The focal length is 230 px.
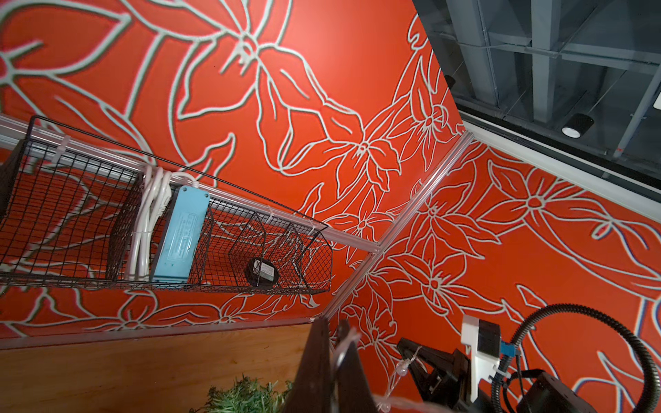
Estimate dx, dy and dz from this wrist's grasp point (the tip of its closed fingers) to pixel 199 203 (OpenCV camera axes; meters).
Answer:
(-0.241, -0.045, 0.317)

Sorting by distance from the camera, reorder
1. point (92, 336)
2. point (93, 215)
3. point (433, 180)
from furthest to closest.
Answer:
point (433, 180)
point (92, 336)
point (93, 215)

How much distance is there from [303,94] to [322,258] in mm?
528

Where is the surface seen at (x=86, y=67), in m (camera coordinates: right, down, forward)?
(-0.332, -0.166, 0.309)

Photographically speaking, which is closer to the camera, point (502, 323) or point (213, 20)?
point (213, 20)

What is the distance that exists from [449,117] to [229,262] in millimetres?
793

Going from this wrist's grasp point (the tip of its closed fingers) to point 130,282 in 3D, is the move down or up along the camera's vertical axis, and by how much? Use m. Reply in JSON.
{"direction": "down", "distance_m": 0.060}

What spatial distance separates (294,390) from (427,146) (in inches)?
32.65

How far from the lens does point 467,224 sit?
0.80 metres

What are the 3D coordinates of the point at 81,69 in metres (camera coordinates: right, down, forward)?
(-0.338, -0.163, 0.308)

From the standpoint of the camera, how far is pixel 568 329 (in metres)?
0.59

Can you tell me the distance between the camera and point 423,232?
2.924 feet

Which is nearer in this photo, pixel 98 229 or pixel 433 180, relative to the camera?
pixel 98 229

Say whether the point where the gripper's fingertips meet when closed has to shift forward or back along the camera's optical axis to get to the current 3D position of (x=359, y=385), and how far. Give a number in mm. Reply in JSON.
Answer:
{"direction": "back", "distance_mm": 31}

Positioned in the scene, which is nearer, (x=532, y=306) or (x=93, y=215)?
(x=93, y=215)

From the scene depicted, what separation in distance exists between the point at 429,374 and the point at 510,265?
19.55 inches

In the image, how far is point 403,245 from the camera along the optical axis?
0.93m

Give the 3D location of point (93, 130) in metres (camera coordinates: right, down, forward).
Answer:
(-0.362, -0.096, 0.346)

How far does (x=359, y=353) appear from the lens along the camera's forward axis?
3.022ft

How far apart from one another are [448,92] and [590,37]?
2408mm

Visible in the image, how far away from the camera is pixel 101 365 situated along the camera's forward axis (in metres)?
0.47

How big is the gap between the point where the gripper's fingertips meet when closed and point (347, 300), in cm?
99.6

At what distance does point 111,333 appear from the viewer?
0.53m

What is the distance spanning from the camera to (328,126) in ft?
1.81

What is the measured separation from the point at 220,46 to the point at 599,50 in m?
2.95

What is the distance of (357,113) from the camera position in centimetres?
57.5

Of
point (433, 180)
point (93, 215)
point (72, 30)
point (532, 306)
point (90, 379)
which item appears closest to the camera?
point (72, 30)
